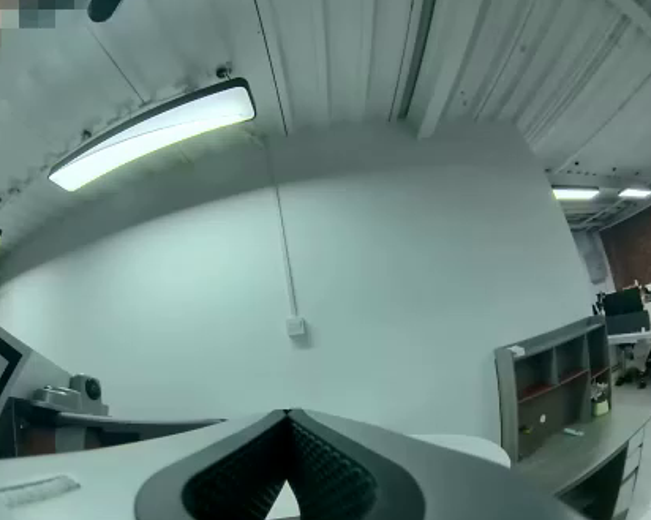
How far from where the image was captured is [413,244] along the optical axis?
4.100 feet

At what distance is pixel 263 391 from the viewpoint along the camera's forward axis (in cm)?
102.0

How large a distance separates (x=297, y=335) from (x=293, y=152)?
3.587 feet

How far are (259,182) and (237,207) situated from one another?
7.99 inches

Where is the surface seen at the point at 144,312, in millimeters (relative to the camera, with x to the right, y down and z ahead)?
(-1059, 280, 1146)

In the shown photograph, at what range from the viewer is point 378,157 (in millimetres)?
1427

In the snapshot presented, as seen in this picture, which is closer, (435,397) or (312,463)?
(312,463)

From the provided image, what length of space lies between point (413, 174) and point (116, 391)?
223.0 centimetres

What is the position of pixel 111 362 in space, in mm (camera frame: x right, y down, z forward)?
(-1320, 601, 1042)

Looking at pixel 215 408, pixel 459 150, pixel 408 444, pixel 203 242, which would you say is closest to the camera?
pixel 408 444

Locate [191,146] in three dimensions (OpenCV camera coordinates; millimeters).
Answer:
(-836, -769, 1370)

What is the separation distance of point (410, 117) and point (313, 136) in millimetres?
647

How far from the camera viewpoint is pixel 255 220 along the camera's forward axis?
130.5 cm

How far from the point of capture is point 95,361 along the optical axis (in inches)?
40.96

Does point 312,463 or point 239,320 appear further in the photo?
point 239,320

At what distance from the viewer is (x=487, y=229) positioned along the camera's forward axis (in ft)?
4.19

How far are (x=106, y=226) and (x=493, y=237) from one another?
254.4 centimetres

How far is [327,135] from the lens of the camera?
1.49m

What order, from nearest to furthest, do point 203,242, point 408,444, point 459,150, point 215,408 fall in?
point 408,444
point 215,408
point 203,242
point 459,150

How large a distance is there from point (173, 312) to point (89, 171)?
886mm

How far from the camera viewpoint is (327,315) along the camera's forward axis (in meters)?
1.14

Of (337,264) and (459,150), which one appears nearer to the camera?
(337,264)

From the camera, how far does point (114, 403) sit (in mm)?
959
